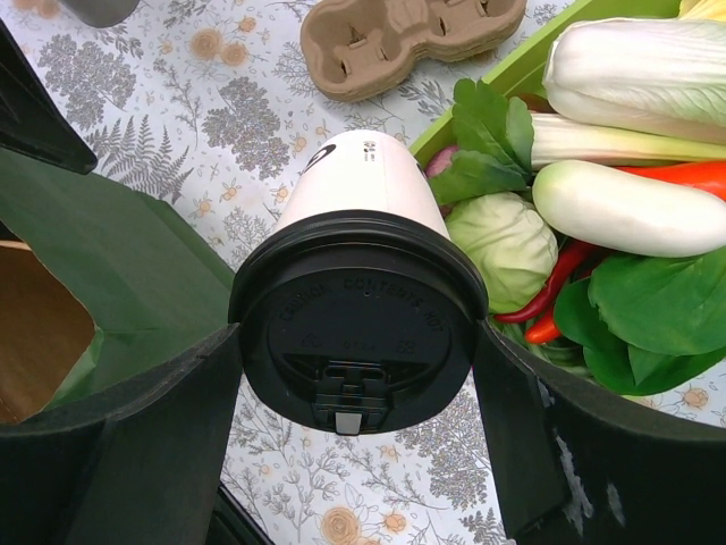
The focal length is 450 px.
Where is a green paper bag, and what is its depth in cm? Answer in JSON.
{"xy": [115, 286], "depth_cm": 25.5}
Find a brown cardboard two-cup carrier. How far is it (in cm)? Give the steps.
Position in the image: (361, 44)
Edges: (302, 51), (488, 51)
Size in pixels = 488 - 302 = 186 px
Physical size ~ 18.1 cm
Depth = focal length * physical size / size in pixels = 450 * 18.1 / 186 = 43.8 cm
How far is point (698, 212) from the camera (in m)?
0.289
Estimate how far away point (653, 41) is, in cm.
29.4
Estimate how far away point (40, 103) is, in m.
0.221
